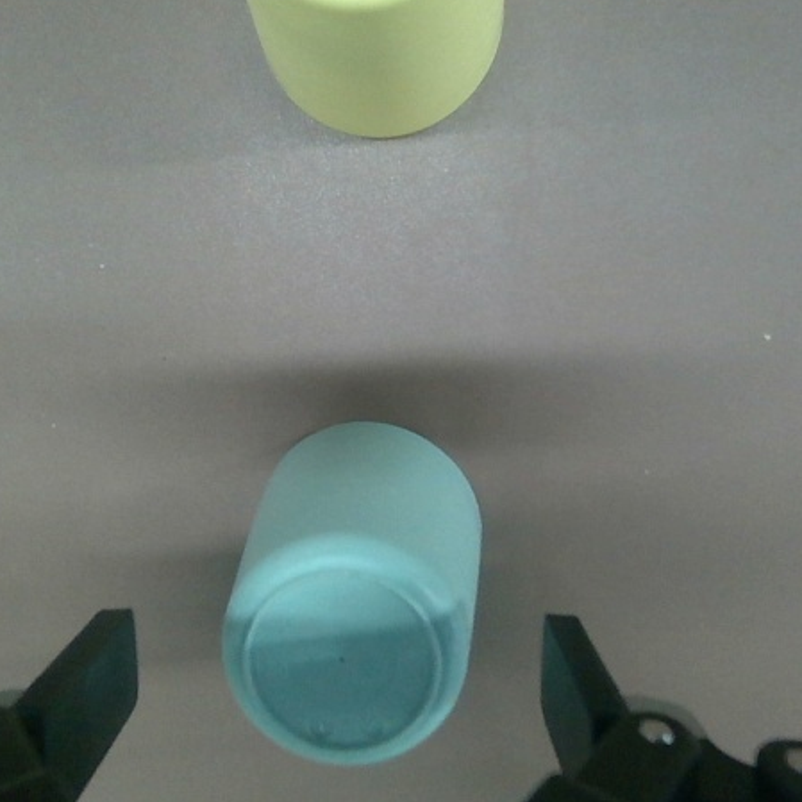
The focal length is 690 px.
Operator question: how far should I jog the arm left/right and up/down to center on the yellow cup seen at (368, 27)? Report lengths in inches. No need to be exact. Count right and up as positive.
(0, 5)
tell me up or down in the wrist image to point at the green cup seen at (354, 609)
up
